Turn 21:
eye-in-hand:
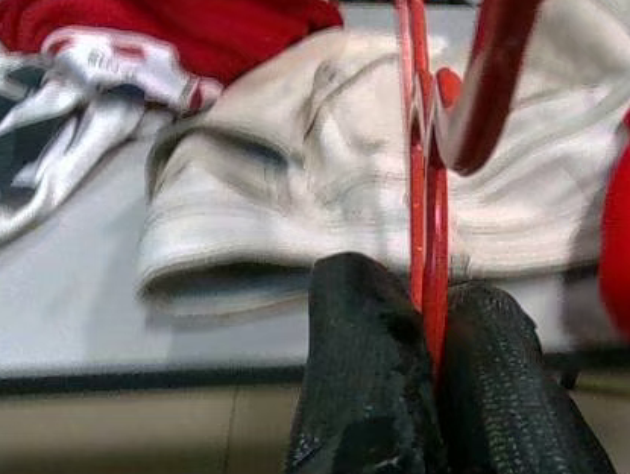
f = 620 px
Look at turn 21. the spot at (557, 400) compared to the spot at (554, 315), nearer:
The spot at (557, 400)
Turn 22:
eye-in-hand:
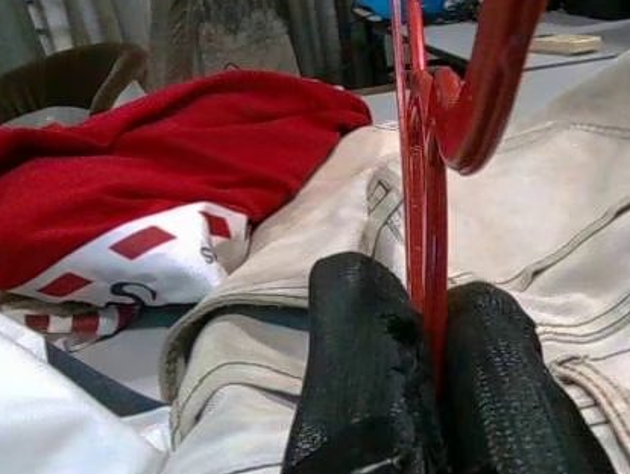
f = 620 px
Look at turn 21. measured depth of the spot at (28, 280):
0.292 m
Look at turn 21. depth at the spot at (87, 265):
0.298 m
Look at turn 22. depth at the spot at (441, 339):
0.081 m
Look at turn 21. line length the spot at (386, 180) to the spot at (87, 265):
0.146 m
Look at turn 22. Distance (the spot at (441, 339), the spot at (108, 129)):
0.316 m
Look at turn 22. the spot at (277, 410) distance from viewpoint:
0.162 m
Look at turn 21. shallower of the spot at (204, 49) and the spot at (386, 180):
The spot at (386, 180)
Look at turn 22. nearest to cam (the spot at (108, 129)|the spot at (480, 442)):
The spot at (480, 442)
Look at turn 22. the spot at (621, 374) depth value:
0.195 m
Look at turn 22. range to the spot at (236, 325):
0.213 m
